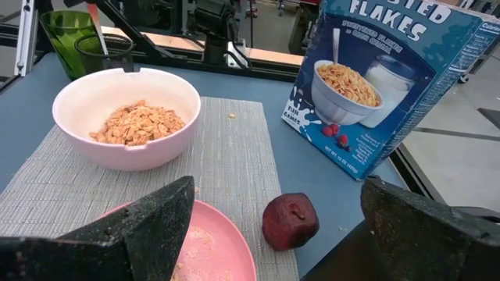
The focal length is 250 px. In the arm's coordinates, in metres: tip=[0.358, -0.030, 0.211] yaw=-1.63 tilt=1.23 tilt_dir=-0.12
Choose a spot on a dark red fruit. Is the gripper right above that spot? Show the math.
Dark red fruit: at (289, 221)
Spot straight below the gripper: below the image
Offset right in the image ≈ 0.055 m
Offset up in the image ≈ 0.081 m
Image right, in the arm's axes = (cos(yaw), sin(yaw)) = (cos(-1.63), sin(-1.63)) = (-0.059, -0.998)
Image up, in the arm's axes = (-sin(yaw), cos(yaw)) = (0.998, -0.059)
Move = offset right × image right + offset up × image up = 0.055 × (-0.059, -0.998) + 0.081 × (0.998, -0.059) = (0.078, -0.060) m
Goal = tip + move = (0.358, -0.030) + (0.078, -0.060) = (0.436, -0.090) m
Length of the move = √(0.078² + (-0.060)²) = 0.098 m
Lined up (within 0.02 m)? 0.098 ≥ 0.02, so no
